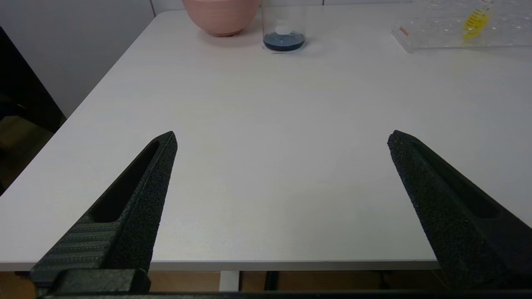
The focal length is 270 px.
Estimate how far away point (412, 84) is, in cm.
36.7
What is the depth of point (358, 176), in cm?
26.0
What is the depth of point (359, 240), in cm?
21.2
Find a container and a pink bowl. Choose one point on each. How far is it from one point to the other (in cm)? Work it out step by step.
Container: at (283, 18), depth ≈ 45.1 cm
Pink bowl: at (222, 17), depth ≈ 46.2 cm
Difference across the image ≈ 10.5 cm
Depth difference = 46.2 - 45.1 = 1.1 cm
Straight-line distance = √(difference across the image² + depth difference²) = √(10.5² + 1.1²) = 10.6 cm
